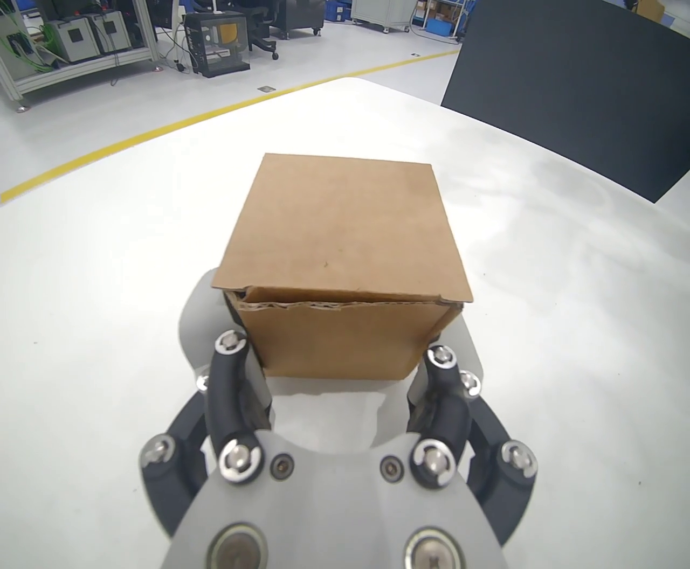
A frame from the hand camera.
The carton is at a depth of 9.6 centimeters.
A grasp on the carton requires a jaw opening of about 8.4 centimeters.
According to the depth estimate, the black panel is 64.0 centimeters from the camera.
